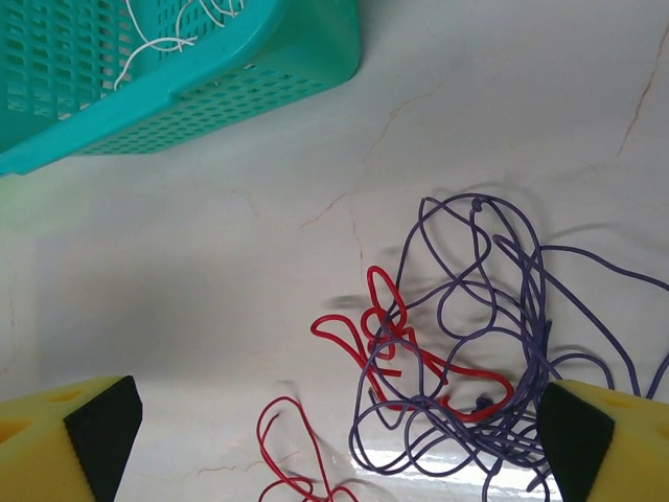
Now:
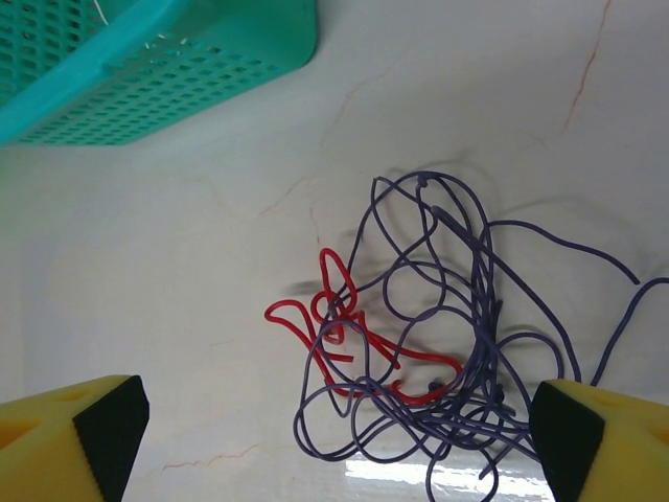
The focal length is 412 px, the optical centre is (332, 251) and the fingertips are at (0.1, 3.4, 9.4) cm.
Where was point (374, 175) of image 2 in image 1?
[422, 195]
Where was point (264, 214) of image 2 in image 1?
[305, 227]
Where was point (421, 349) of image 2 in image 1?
[468, 365]
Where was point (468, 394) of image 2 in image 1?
[521, 411]
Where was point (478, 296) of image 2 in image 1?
[527, 316]
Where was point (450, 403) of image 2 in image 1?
[499, 418]
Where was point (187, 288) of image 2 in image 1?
[224, 297]
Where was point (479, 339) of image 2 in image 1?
[532, 359]
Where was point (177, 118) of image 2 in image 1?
[212, 129]
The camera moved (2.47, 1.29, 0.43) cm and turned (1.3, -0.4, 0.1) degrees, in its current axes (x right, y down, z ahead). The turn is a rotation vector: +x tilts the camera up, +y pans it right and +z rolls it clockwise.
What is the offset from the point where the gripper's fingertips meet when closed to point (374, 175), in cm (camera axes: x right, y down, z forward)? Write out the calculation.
In image 1: (422, 195)
Lens distortion: small
Corrected for the turn = (422, 195) rotated by (-1.3, 0.4, -0.1) degrees = (425, 204)
Shift in x = 425 − 374 = 51 px
Pixels from centre = 425 − 332 = 93 px
Depth = (focal length × move right − pixels from centre × move ahead) ÷ shift = (412 × 2.47 − 93 × 0.43) ÷ 51 = (1017.64 − 39.99) ÷ 51 = 977.65 ÷ 51 = 19.2 cm
Right of the camera = (x − centre x) × depth ÷ focal length = (374 − 332) × 19.2 ÷ 412 = 2.0 cm
Down from the camera = (y − centre y) × depth ÷ focal length = (175 − 251) × 19.2 ÷ 412 = -3.5 cm
Offset = (right, down, depth) − fingertips = (2.0, -3.5, 19.2) − (0.1, 3.4, 9.4) = (1.9, -6.9, 9.8) cm
Between the fingers? no
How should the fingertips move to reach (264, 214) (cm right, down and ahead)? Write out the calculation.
In image 1: (305, 227)
Lens distortion: small
Corrected for the turn = (305, 227) rotated by (-1.3, 0.4, -0.1) degrees = (308, 236)
Shift in x = 308 − 264 = 44 px
Pixels from centre = 308 − 332 = -24 px
Depth = (focal length × move right − pixels from centre × move ahead) ÷ shift = (412 × 2.47 − (-24) × 0.43) ÷ 44 = (1017.64 − (-10.32)) ÷ 44 = 1027.96 ÷ 44 = 23.4 cm
Right of the camera = (x − centre x) × depth ÷ focal length = (264 − 332) × 23.4 ÷ 412 = -3.9 cm
Down from the camera = (y − centre y) × depth ÷ focal length = (214 − 251) × 23.4 ÷ 412 = -2.1 cm
Offset = (right, down, depth) − fingertips = (-3.9, -2.1, 23.4) − (0.1, 3.4, 9.4) = (-4.0, -5.5, 14.0) cm
Between the fingers? no
